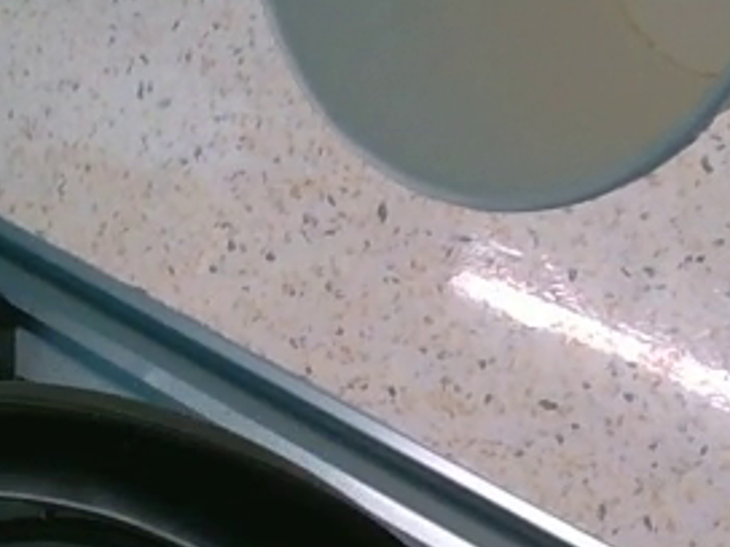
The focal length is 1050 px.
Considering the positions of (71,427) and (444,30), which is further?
(444,30)

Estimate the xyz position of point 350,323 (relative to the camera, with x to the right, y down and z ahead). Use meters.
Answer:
(-0.004, 0.016, 0.324)

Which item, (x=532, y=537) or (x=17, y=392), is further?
(x=532, y=537)

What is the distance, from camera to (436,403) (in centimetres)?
31.0

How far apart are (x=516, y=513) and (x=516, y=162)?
161 millimetres

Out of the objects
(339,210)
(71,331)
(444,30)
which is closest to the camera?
(444,30)

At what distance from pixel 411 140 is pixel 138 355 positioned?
0.242 meters

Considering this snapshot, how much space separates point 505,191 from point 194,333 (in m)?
0.232

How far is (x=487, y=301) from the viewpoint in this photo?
29.1 centimetres

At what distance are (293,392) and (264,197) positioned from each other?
0.063 m

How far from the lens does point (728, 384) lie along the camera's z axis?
252 mm

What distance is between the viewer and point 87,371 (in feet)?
1.355

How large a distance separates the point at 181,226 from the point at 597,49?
171 mm

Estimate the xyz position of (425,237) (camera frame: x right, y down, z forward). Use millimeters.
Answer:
(17, -10, 300)

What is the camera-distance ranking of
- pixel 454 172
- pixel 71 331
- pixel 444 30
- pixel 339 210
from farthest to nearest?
pixel 71 331, pixel 339 210, pixel 444 30, pixel 454 172

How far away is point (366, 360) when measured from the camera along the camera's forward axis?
0.323 m

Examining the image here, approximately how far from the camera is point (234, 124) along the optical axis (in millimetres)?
336

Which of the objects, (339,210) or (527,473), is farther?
(339,210)

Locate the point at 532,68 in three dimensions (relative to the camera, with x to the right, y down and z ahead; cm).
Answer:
(3.3, -3.9, 20.9)

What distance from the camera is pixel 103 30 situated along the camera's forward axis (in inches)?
14.27

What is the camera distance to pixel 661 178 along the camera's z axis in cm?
25.4

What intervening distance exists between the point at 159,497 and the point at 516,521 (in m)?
0.238

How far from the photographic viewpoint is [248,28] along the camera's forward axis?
12.76 inches
